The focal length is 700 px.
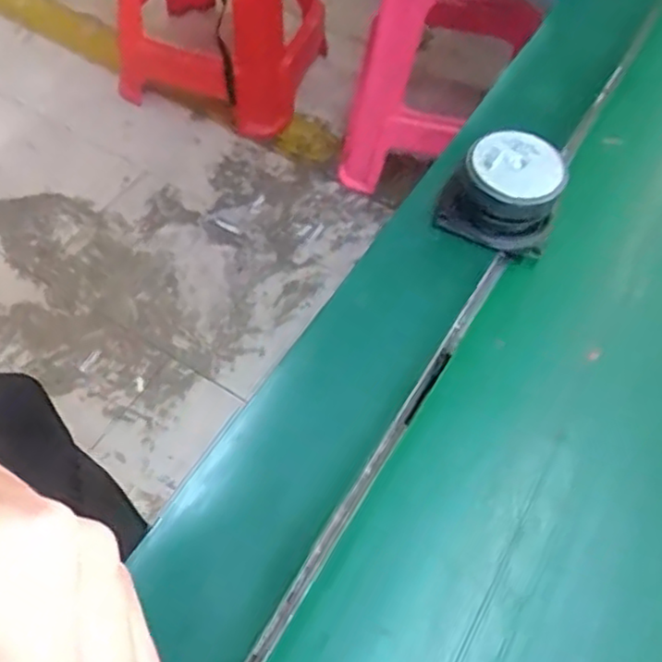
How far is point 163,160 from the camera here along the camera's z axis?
130.4 cm

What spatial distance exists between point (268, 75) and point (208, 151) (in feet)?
0.595

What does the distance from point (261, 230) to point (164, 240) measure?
0.170 metres

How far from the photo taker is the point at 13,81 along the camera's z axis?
1.414m

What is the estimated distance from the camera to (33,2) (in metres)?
1.543

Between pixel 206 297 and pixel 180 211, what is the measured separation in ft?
0.657

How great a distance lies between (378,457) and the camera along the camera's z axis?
262 mm

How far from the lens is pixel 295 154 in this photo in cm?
133.8

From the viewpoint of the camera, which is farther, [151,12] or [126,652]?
[151,12]

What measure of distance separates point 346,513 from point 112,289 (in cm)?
98.0

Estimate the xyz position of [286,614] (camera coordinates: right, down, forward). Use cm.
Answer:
(-1.5, 9.4, 23.2)

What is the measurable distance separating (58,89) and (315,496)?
138.0 cm

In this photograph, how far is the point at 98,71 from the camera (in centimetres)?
142.0

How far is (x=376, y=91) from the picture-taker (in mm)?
1235

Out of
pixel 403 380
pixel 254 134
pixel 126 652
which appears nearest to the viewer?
pixel 126 652

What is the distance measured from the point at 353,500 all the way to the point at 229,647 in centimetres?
6.5

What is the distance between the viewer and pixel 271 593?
23.3cm

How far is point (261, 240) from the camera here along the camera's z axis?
1229 mm

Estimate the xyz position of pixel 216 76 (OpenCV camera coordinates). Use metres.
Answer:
(-0.208, -0.463, 1.265)

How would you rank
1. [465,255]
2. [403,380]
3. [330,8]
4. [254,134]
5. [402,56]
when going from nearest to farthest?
[403,380], [465,255], [402,56], [254,134], [330,8]

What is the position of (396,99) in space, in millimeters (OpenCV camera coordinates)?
(112, -398, 1197)

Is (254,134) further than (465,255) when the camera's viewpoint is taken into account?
Yes

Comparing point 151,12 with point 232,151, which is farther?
point 151,12
